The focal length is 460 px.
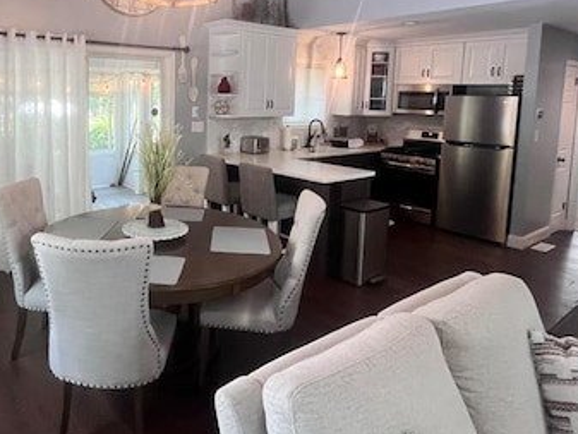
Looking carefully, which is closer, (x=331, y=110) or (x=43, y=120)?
(x=43, y=120)

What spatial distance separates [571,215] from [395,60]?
8.51ft

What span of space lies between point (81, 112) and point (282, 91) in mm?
2283

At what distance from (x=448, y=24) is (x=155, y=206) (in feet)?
11.8

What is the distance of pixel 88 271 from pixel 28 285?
0.97m

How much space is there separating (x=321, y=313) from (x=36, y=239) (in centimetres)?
223

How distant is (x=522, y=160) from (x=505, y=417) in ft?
13.4

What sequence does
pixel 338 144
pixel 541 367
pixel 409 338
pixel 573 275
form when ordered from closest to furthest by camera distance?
1. pixel 409 338
2. pixel 541 367
3. pixel 573 275
4. pixel 338 144

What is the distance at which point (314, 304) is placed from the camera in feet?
11.6

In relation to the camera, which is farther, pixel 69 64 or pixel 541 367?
pixel 69 64

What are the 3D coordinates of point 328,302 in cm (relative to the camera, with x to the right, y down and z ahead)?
(24, 58, 358)

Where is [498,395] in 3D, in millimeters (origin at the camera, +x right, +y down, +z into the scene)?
(510, 437, 1426)

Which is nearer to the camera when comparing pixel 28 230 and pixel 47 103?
pixel 28 230

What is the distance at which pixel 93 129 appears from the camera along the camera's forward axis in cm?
483

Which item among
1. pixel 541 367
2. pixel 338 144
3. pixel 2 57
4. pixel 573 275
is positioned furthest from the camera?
pixel 338 144

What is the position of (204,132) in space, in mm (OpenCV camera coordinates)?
(-891, -889, 4672)

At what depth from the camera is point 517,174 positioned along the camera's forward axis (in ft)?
16.5

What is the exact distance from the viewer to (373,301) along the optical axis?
12.1ft

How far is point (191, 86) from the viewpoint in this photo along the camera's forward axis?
4436mm

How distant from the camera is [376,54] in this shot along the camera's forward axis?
586 cm

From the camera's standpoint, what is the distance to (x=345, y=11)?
449 centimetres

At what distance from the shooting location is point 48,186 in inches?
137

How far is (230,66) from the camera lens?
446cm
